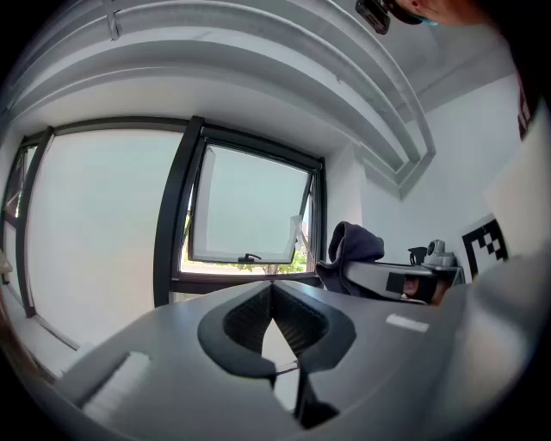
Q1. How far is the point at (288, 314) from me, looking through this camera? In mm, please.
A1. 83 mm

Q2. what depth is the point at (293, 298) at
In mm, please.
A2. 80 mm

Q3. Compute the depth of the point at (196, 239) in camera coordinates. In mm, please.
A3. 801 mm

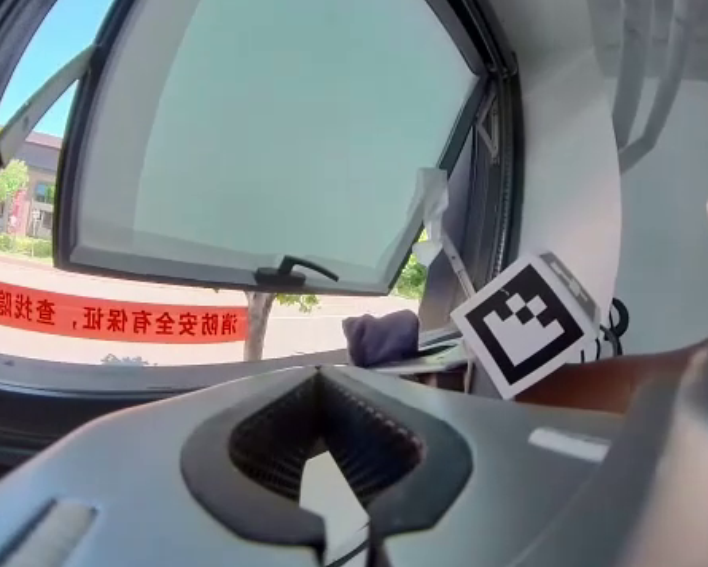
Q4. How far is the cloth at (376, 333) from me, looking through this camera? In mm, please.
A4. 247 mm

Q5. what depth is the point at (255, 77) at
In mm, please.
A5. 272 mm

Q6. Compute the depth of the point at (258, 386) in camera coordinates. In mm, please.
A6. 89 mm

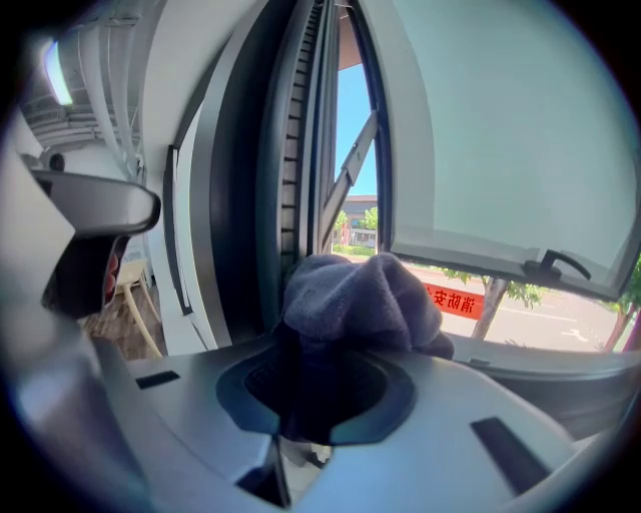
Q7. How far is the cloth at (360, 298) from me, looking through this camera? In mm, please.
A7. 80 mm

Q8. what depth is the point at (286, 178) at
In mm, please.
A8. 81 mm

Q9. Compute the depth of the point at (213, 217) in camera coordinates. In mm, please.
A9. 92 mm

